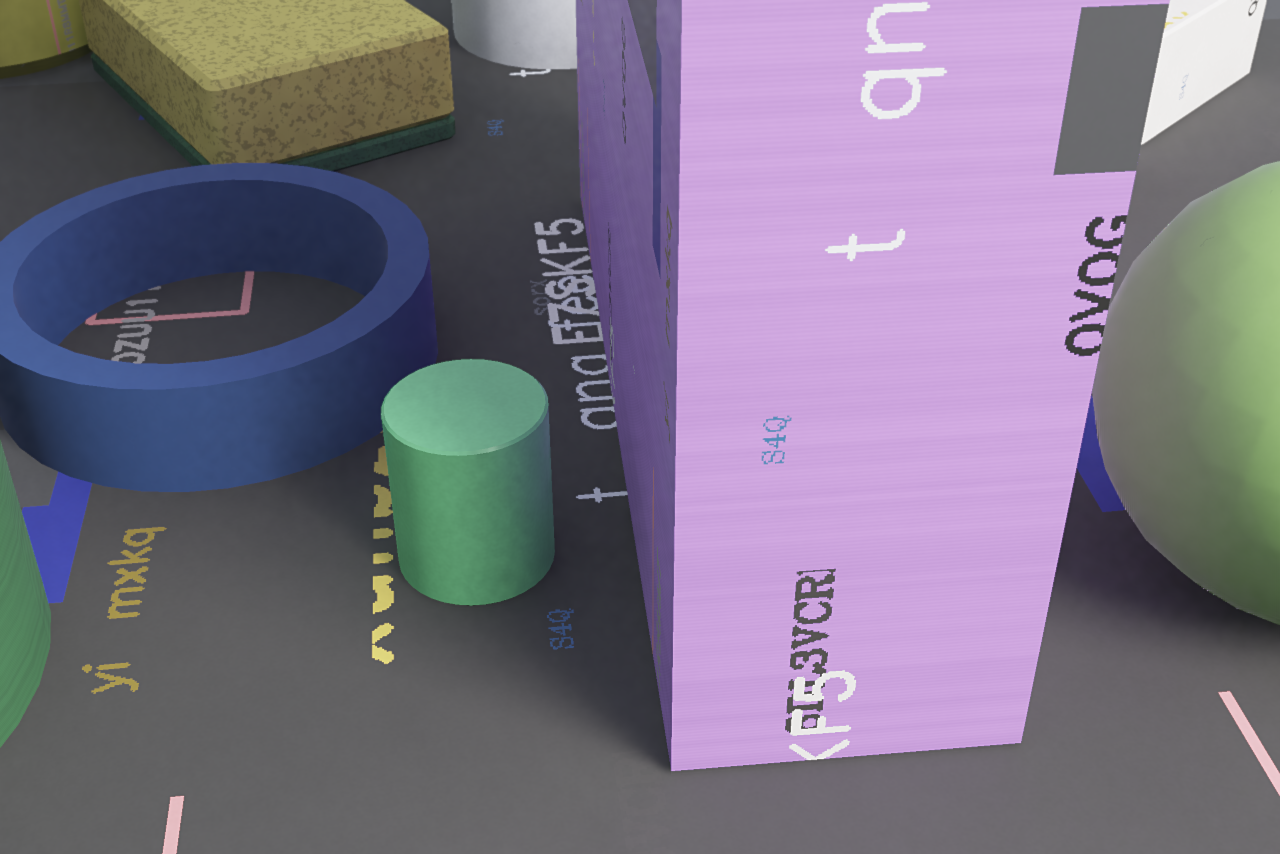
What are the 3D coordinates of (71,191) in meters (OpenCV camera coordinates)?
(-0.146, -0.061, 0.406)

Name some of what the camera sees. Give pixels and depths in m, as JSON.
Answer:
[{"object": "cylinder", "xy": [470, 480], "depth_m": 0.261}]

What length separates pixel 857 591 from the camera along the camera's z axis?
22.7cm

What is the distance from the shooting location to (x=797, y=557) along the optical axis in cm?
22.2

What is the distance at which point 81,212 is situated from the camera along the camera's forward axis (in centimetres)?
34.6

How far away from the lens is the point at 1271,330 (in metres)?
0.233

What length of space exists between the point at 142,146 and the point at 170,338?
0.333 ft

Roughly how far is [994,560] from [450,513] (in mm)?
91

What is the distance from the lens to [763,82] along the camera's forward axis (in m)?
0.179

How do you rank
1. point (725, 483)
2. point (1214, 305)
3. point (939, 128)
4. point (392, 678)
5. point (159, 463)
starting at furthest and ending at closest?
point (159, 463), point (392, 678), point (1214, 305), point (725, 483), point (939, 128)

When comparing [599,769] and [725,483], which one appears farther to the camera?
[599,769]

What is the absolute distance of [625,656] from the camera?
26.7 centimetres

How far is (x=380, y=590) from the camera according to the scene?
0.281 meters

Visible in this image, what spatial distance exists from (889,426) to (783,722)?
0.056 meters

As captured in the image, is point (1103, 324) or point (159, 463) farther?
point (159, 463)

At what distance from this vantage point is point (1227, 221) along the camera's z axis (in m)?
0.248

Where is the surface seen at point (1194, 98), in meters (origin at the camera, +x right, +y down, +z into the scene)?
(0.155, -0.092, 0.440)

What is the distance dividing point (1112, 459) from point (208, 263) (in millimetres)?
213
